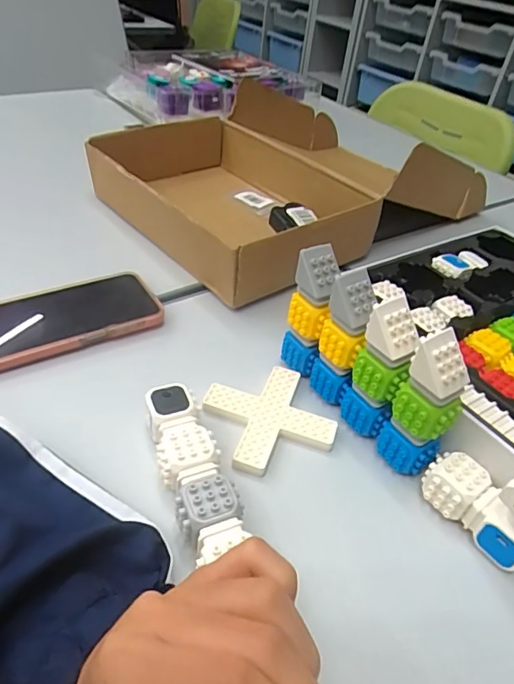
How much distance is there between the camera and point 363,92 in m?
2.07

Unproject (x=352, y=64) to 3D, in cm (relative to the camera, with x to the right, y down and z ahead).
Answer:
(40.7, -117.9, 206.2)

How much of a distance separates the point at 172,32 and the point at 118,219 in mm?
1252

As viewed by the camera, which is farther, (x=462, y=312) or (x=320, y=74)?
(x=320, y=74)

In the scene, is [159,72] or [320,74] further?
[320,74]

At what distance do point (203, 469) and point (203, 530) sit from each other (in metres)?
0.04

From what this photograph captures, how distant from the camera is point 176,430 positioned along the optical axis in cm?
31.8

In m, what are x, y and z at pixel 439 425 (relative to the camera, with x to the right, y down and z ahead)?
(0.116, 0.053, 0.310)

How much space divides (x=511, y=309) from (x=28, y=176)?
41.07 inches

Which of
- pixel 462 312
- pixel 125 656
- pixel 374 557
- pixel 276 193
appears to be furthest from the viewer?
pixel 276 193

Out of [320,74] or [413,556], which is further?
[320,74]

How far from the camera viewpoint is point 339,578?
291 mm

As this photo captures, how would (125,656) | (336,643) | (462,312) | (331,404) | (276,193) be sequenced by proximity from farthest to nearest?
(276,193), (462,312), (331,404), (336,643), (125,656)

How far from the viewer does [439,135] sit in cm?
112.0

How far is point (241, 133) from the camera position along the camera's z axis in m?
0.68

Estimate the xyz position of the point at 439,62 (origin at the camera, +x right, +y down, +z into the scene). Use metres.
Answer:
(0.686, -1.053, 1.829)

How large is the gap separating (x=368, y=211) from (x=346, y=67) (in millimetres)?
1940

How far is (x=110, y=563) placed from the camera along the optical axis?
0.25m

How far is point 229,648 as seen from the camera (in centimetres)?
15.8

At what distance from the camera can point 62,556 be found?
0.790 feet

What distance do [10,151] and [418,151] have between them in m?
0.84

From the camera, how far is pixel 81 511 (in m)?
0.28

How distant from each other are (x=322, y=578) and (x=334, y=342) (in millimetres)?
157
